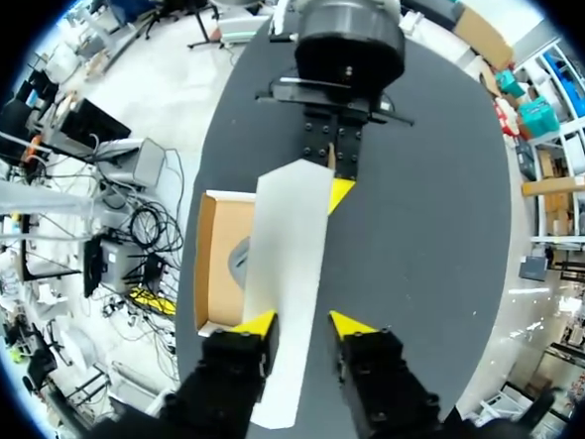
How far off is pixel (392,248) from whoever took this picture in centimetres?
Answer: About 29.1 cm
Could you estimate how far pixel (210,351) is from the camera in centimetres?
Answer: About 6.8 cm
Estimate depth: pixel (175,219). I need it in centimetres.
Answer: About 94.6 cm
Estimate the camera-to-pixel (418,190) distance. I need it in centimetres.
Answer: About 30.0 cm
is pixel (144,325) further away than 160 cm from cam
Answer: No
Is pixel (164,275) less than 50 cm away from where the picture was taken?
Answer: No
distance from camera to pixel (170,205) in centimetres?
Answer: About 95.3 cm
